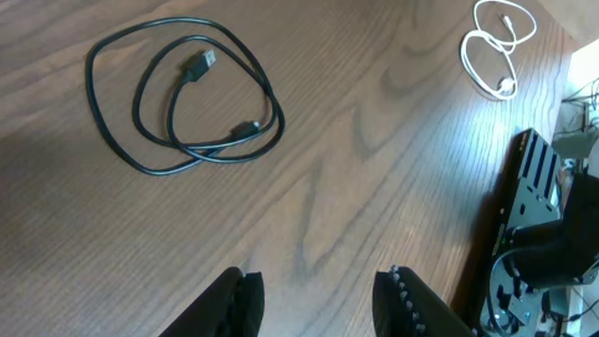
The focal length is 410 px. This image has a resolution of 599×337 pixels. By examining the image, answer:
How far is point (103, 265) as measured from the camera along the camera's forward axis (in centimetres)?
27.7

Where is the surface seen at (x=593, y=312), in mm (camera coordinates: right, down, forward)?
(1318, 647, 1764)

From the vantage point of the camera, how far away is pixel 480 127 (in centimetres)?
51.2

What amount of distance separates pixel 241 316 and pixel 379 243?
12.20 inches

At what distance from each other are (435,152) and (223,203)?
0.847ft

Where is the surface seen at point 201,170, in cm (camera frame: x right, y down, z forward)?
(-7.7, 0.2, 32.8)

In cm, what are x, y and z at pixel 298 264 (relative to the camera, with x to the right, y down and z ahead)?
(0.0, 7.9, 33.9)

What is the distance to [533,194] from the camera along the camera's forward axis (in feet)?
1.533

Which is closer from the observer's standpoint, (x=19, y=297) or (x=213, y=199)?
(x=19, y=297)

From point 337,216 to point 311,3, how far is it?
245mm

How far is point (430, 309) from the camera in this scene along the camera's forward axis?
0.073 metres

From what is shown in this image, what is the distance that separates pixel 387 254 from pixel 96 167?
0.256 metres

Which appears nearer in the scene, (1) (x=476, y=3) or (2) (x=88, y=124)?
(2) (x=88, y=124)

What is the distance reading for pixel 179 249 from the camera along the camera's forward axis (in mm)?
302

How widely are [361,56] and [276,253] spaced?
0.248 metres

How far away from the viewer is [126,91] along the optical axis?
32.2 centimetres

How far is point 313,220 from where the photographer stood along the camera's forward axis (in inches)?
14.10

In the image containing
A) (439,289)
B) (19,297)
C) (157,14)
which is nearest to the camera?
(19,297)

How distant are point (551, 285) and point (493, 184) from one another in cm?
13.6

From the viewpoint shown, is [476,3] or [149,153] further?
[476,3]

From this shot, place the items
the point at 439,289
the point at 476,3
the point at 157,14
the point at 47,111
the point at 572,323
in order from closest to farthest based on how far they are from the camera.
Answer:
the point at 47,111 < the point at 157,14 < the point at 439,289 < the point at 476,3 < the point at 572,323

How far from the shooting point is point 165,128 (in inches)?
12.86

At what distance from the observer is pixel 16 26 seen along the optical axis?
301 millimetres
